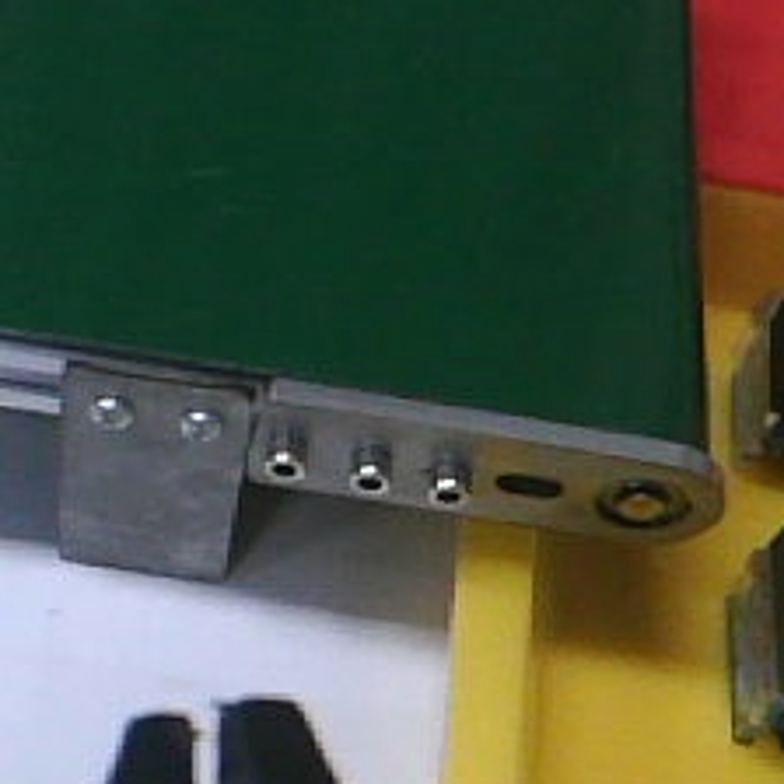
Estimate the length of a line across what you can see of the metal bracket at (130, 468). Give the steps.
Physical span ≈ 3.2 cm
Edges: (63, 459), (240, 483)
Span in the image = √((240 - 63)² + (483 - 459)²) = 179 px
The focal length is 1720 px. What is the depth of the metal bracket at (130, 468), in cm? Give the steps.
Depth = focal length · physical span / span in the image = 1720 · 3.2 / 179 = 30.7 cm
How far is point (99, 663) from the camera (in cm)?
33.4
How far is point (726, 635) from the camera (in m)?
0.346
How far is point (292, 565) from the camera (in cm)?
34.8
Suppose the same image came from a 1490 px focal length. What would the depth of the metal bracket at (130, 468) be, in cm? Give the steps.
Depth = focal length · physical span / span in the image = 1490 · 3.2 / 179 = 26.6 cm
